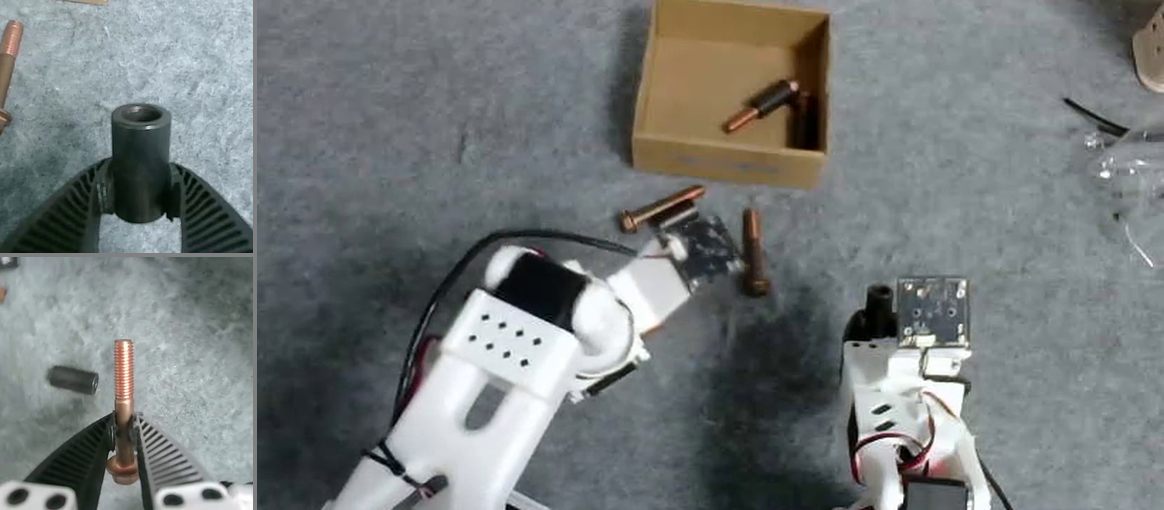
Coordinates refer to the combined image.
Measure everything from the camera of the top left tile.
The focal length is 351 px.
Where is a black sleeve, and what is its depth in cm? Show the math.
Position in the image: (140, 142)
Opposite edges: (141, 103), (141, 222)
Span in the image = 222 - 103 = 119 px
Real span ~ 4.1 cm
Depth = focal length * real span / span in the image = 351 * 4.1 / 119 = 12.1 cm
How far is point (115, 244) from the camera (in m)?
0.161
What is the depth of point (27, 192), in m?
0.168
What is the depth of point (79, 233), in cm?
8.9
